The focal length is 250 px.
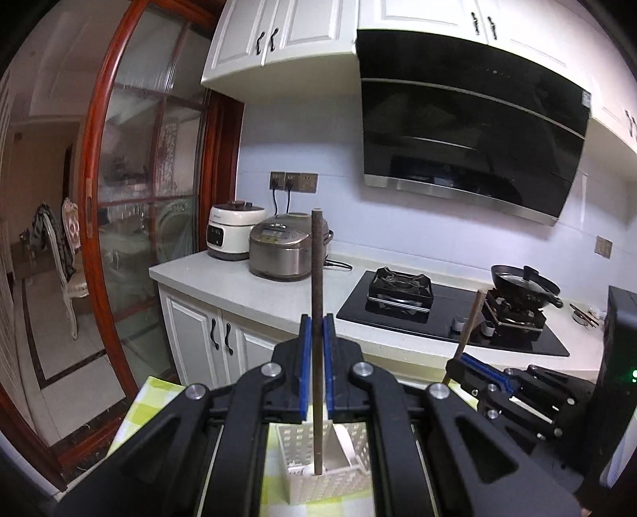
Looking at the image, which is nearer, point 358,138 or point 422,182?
point 422,182

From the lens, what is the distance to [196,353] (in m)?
0.89

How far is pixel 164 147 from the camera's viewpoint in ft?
3.00

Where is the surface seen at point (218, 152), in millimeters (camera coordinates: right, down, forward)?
(-554, -612, 1201)

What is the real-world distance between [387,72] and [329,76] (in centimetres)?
28.0

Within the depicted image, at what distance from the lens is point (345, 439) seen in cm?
26.4

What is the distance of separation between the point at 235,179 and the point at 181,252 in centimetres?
50.8

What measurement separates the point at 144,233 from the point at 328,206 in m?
0.89

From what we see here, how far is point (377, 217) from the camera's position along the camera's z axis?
106.8 centimetres

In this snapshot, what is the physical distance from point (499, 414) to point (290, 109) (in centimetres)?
133.6

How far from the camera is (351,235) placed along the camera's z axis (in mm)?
1132

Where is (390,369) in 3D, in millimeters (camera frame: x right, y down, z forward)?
(190, 279, 577)

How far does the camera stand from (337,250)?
117.3 centimetres

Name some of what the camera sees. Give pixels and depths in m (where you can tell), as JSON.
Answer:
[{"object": "black gas hob", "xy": [398, 294], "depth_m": 0.745}, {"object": "black range hood", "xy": [469, 131], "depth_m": 0.642}, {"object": "red-framed glass sliding door", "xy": [143, 191]}, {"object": "green checked tablecloth", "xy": [155, 397], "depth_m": 0.381}, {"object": "wok", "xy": [525, 284], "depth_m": 0.605}, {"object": "white perforated utensil basket", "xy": [322, 477]}]

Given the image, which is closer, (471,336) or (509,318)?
(471,336)

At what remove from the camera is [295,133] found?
3.612 feet

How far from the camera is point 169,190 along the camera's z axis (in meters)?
1.03

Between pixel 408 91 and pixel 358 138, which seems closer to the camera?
pixel 408 91
